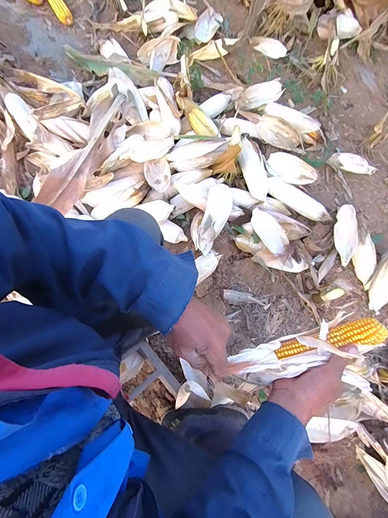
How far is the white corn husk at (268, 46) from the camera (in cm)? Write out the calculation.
Opposite edges: (249, 41), (287, 52)
True span ~ 15.6 cm
Span in pixels = sqrt((287 - 249)**2 + (52 - 41)**2) = 40 px
Focal length ~ 250 px
Depth = focal length * true span / span in pixels = 250 * 15.6 / 40 = 97.5 cm
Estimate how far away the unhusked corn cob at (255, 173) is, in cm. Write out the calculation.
Opposite edges: (244, 136), (263, 201)
True span ~ 22.2 cm
Span in pixels = sqrt((263 - 244)**2 + (201 - 136)**2) = 68 px
Depth = focal length * true span / span in pixels = 250 * 22.2 / 68 = 81.6 cm
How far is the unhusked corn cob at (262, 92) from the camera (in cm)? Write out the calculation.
Opposite edges: (235, 105), (284, 88)
True span ~ 18.7 cm
Span in pixels = sqrt((284 - 235)**2 + (105 - 88)**2) = 52 px
Depth = focal length * true span / span in pixels = 250 * 18.7 / 52 = 89.9 cm
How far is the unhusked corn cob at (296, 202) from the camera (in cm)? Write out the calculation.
Opposite edges: (268, 179), (330, 221)
True span ~ 25.0 cm
Span in pixels = sqrt((330 - 268)**2 + (221 - 179)**2) = 75 px
Depth = focal length * true span / span in pixels = 250 * 25.0 / 75 = 83.3 cm
